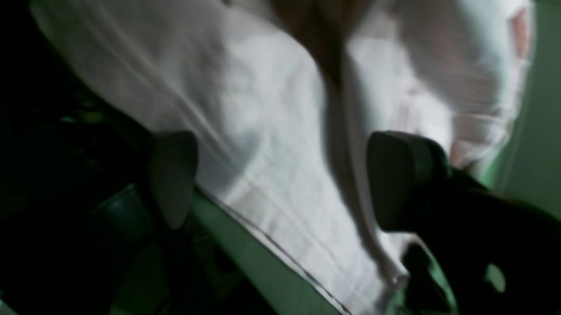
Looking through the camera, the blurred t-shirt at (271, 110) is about fourteen centimetres away.
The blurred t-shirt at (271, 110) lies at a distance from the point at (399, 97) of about thirteen centimetres.
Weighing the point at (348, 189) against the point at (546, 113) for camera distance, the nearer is the point at (348, 189).
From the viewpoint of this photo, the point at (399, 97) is twenty-one centimetres away.
